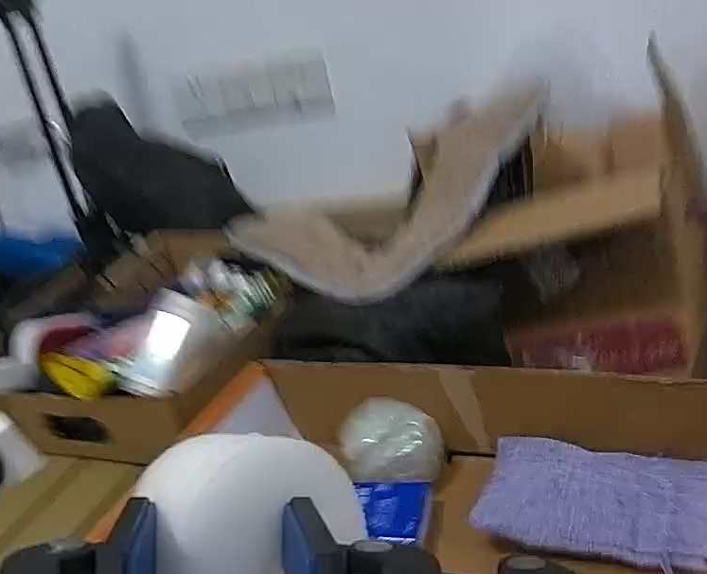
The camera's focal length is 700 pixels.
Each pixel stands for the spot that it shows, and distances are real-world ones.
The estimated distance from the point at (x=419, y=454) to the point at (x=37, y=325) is 382 mm.
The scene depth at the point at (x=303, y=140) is 1052 mm.
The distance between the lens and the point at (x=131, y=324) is 615 mm.
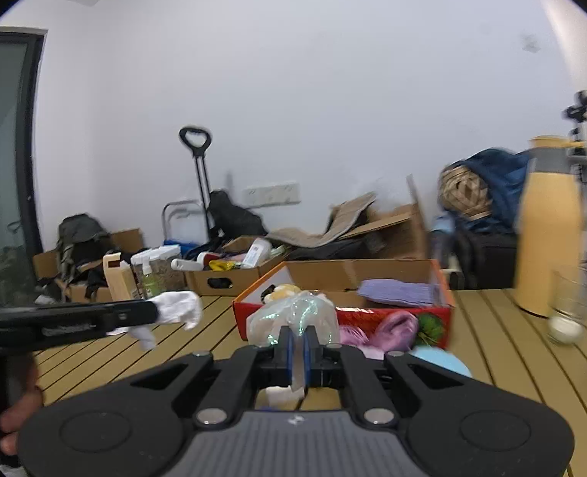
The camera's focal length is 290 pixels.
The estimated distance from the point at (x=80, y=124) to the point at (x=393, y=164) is 2095 mm.
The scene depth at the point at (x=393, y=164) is 1061 mm.
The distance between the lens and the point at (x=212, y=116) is 1255 mm.
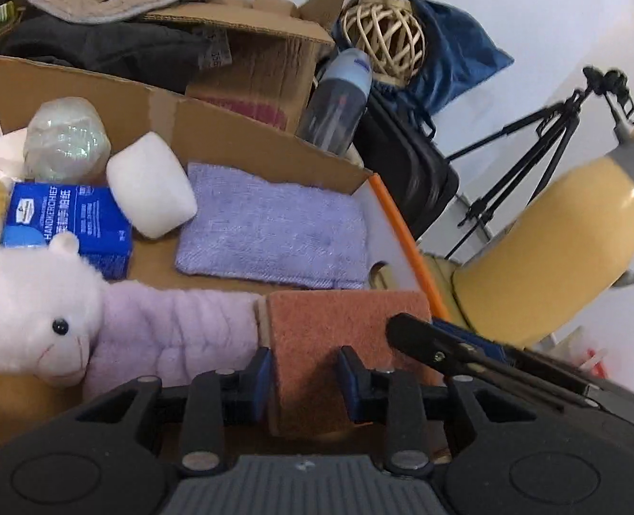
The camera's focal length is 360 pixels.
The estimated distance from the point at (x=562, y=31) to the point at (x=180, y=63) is 1205 mm.
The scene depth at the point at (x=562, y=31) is 773 mm.
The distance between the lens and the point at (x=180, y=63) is 243 mm.
